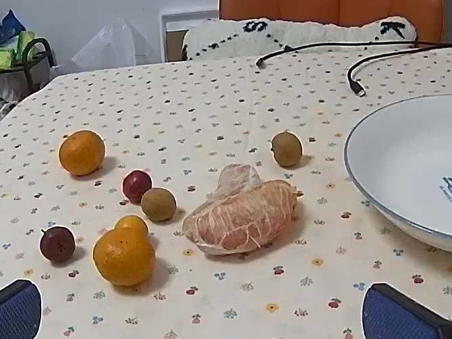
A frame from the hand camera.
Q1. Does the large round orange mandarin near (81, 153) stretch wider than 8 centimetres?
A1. No

